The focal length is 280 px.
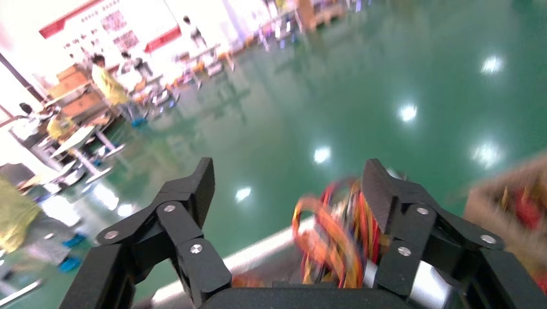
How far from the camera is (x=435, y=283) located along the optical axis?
0.32 meters

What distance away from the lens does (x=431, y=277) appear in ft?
1.07

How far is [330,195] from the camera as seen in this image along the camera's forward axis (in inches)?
17.30

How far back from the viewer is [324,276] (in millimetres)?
367

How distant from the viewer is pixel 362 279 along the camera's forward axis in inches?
13.23

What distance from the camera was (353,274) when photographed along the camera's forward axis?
13.06 inches
